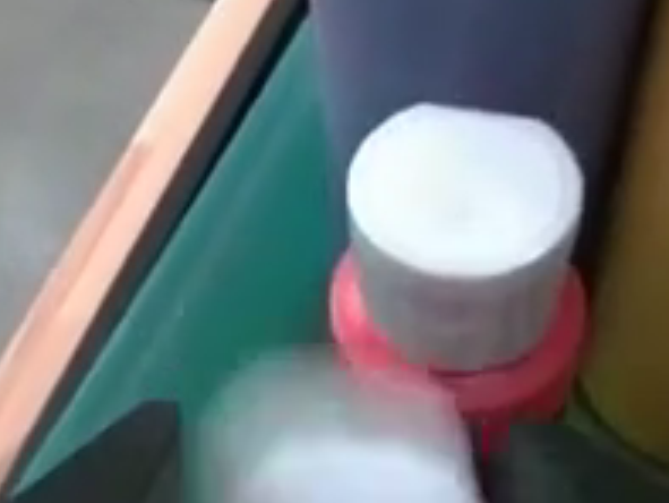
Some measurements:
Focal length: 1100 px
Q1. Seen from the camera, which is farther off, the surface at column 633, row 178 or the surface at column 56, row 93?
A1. surface at column 56, row 93

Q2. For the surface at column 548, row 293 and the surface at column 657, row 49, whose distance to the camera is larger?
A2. surface at column 657, row 49

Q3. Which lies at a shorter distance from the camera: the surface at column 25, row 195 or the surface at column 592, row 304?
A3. surface at column 592, row 304

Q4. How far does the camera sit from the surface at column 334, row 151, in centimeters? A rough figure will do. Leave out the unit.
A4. 18

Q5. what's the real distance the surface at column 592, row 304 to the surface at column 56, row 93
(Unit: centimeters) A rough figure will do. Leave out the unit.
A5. 137

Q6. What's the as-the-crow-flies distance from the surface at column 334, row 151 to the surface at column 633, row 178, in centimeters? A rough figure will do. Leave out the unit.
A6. 5

